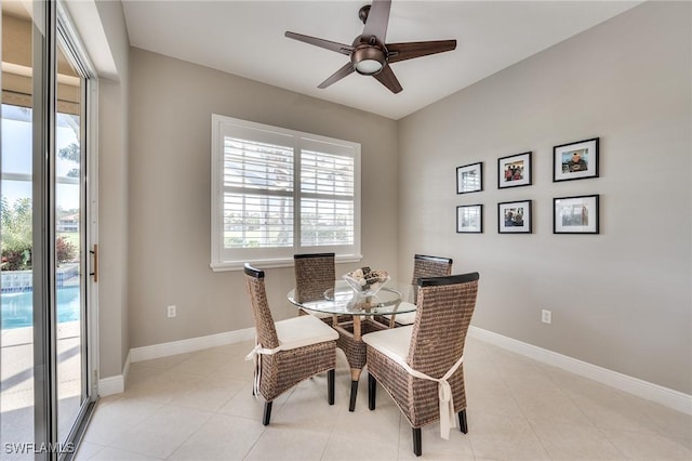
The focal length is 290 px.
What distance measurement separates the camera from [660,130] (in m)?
2.09

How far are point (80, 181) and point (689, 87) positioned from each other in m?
4.09

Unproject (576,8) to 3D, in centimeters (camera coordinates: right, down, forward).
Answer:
(174, -167, 220)

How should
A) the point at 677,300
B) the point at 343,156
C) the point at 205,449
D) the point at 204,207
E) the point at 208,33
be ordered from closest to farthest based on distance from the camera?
the point at 205,449 → the point at 677,300 → the point at 208,33 → the point at 204,207 → the point at 343,156

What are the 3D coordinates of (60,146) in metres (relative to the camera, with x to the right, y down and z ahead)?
(-1.52, -0.45, 1.56)

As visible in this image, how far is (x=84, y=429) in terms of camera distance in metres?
1.75

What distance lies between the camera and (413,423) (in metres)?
1.57

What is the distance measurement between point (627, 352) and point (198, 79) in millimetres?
4452

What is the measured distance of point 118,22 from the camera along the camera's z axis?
208 cm

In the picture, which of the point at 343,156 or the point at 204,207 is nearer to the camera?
the point at 204,207

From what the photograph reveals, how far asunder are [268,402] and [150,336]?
64.1 inches

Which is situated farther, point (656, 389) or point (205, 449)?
point (656, 389)

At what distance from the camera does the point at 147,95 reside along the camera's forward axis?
2.70 meters

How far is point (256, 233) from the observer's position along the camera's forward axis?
10.7 ft

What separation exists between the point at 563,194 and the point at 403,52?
1886 mm

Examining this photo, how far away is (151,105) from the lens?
8.91ft

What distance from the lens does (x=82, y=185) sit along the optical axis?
192cm

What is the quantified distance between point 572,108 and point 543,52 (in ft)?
2.10

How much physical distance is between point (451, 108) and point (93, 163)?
11.8 feet

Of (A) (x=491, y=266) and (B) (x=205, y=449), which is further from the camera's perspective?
(A) (x=491, y=266)

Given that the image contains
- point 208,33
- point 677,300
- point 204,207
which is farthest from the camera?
point 204,207

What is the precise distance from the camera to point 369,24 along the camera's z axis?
1.79 m

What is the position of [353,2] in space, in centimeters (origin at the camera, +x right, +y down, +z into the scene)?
(5, -166, 212)
